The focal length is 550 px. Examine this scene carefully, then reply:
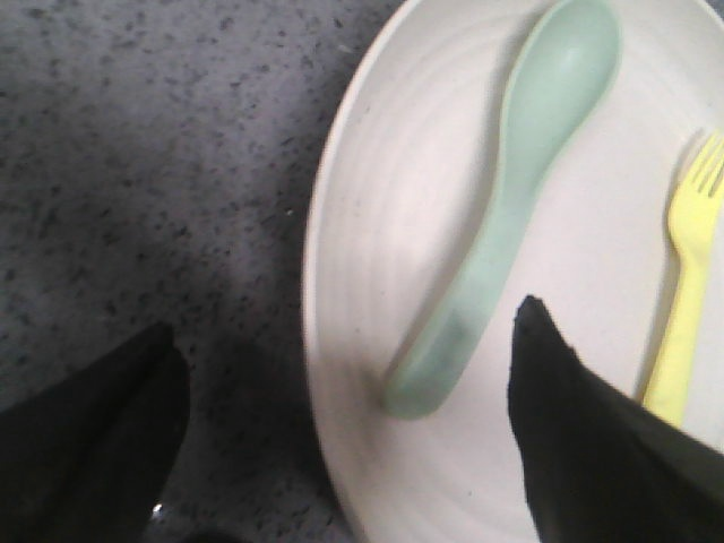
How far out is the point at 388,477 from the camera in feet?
0.51

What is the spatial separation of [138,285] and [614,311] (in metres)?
0.17

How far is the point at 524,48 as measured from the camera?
18.3 cm

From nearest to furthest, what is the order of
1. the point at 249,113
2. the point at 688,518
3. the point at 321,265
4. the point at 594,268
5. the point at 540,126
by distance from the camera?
the point at 688,518
the point at 321,265
the point at 249,113
the point at 540,126
the point at 594,268

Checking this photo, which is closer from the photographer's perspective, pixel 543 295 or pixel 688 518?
pixel 688 518

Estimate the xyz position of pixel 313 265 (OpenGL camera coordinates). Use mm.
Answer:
(-11, -4, -123)

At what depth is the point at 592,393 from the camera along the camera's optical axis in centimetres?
8.6

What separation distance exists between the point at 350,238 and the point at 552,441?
0.08 metres

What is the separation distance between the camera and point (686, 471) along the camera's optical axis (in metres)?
0.07

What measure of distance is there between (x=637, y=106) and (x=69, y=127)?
0.20 m

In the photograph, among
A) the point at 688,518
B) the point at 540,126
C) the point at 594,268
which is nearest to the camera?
the point at 688,518

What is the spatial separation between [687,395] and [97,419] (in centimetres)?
22.7

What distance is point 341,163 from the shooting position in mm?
136

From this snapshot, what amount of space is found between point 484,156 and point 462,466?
3.94 inches

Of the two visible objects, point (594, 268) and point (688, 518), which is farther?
point (594, 268)

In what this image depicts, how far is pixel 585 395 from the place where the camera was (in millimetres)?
86

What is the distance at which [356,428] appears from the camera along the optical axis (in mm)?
151

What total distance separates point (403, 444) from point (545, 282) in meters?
0.08

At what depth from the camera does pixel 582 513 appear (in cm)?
8.5

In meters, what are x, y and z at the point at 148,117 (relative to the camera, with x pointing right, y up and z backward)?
(-0.054, 0.033, -0.141)

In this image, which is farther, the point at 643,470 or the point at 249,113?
the point at 249,113

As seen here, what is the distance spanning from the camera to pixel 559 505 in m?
0.09

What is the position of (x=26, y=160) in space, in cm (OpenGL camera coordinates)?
(-7.6, 2.0, -12.7)
